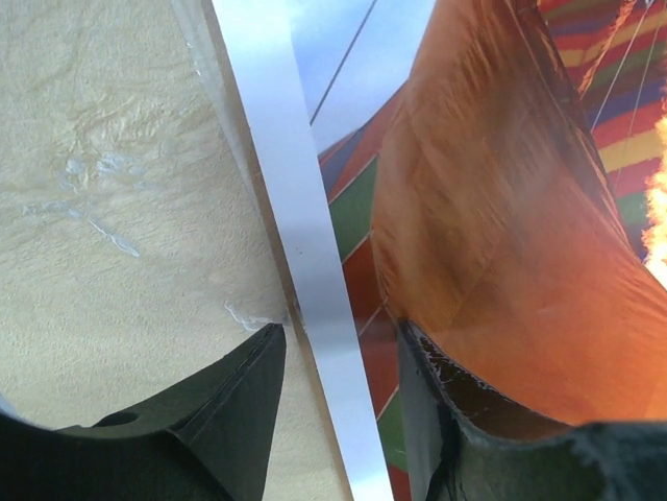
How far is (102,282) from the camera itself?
15.2cm

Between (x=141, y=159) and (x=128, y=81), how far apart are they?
2.1cm

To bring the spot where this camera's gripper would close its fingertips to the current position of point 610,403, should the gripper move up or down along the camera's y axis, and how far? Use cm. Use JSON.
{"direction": "down", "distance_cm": 3.0}

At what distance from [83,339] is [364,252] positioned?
0.106 m

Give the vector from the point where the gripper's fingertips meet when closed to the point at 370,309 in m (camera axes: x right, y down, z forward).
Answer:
(0.010, -0.007, 0.001)

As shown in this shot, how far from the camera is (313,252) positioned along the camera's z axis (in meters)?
0.141

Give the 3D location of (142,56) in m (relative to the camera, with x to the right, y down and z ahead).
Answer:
(-0.049, -0.049, 0.117)

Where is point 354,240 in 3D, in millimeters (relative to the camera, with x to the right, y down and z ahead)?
(7, -3, 138)

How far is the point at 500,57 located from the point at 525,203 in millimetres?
41

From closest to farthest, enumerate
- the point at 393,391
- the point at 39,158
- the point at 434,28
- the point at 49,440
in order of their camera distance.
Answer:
the point at 49,440 → the point at 434,28 → the point at 39,158 → the point at 393,391

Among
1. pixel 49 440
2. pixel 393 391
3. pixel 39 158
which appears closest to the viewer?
pixel 49 440

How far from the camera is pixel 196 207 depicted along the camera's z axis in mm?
137

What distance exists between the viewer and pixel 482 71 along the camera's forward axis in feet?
0.369

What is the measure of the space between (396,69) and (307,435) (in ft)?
0.467

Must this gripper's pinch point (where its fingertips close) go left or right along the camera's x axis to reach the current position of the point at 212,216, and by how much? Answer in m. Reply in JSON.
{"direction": "left", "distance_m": 0.039}

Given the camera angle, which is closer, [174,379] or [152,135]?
[152,135]

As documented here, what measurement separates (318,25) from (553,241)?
0.090 meters

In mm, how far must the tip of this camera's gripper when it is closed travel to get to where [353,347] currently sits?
13

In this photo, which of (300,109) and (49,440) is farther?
(300,109)

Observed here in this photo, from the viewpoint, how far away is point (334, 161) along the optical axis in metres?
0.127

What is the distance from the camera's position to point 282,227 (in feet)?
0.452

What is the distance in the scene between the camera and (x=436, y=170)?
0.125 m

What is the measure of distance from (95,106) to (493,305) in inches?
5.15

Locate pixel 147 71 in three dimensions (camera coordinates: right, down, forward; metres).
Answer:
(-0.048, -0.046, 0.119)

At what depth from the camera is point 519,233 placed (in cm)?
13.1

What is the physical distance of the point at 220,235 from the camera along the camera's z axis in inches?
5.54

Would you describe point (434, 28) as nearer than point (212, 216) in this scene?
Yes
